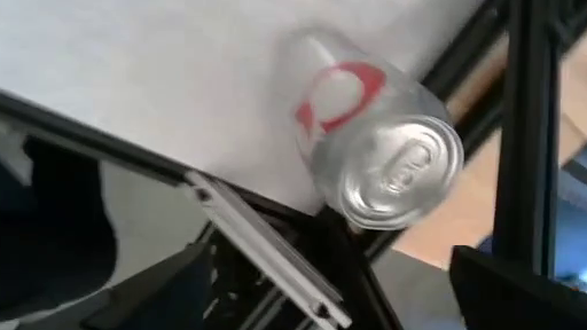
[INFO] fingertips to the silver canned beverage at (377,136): right: 0.7 inches; up: 1.0 inches; forward: 1.9 inches
